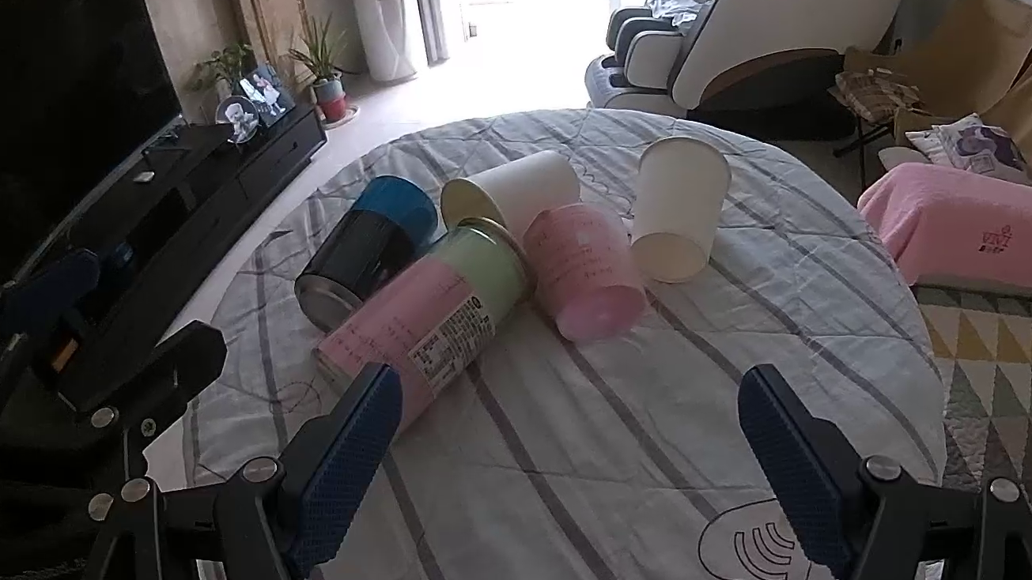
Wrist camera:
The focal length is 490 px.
**Turn the image upside down: which of the pink cup at <591, 294> or the white paper cup at <684, 176> would now appear lower?**
the white paper cup

**If the photo is revealed on screen with an upward wipe, which of the white paper cup at <684, 176> or the pink cup at <591, 294> shows up first?**
the pink cup

